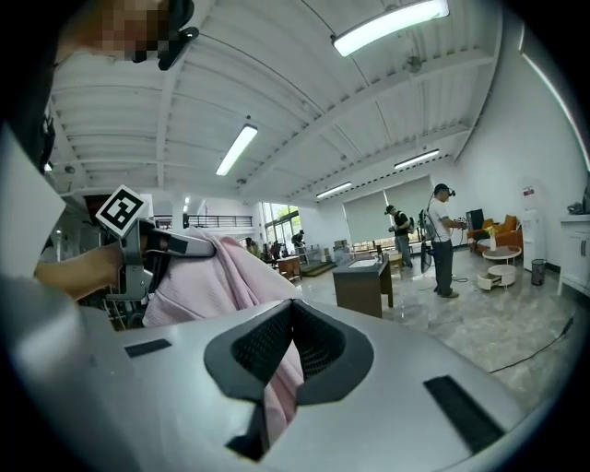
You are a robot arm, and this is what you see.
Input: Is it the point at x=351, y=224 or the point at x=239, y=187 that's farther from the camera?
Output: point at x=351, y=224
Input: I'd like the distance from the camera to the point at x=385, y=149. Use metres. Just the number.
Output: 2.66
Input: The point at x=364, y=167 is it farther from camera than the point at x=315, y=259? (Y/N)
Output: N.
